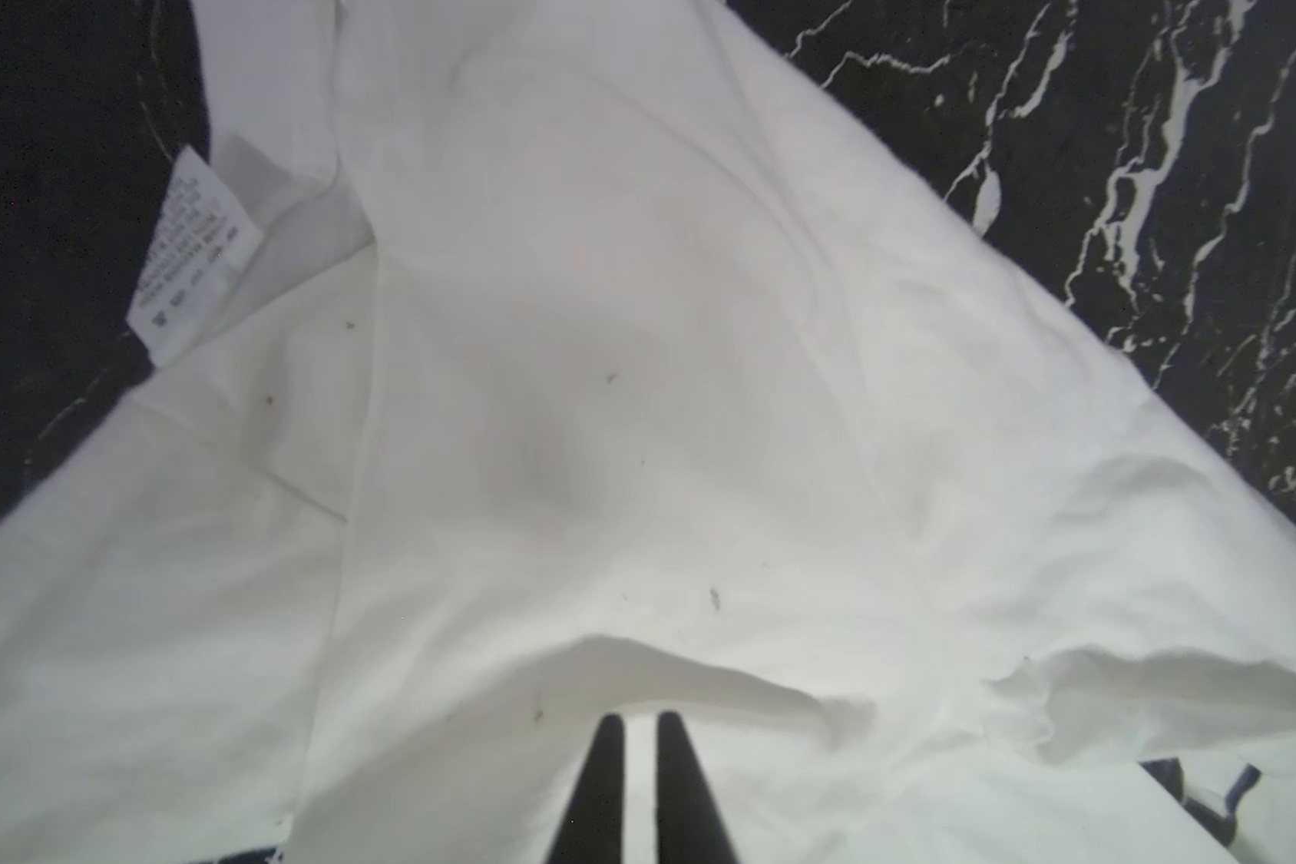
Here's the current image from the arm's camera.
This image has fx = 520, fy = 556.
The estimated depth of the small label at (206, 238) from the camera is 10 centimetres.
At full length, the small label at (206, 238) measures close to 3 centimetres.
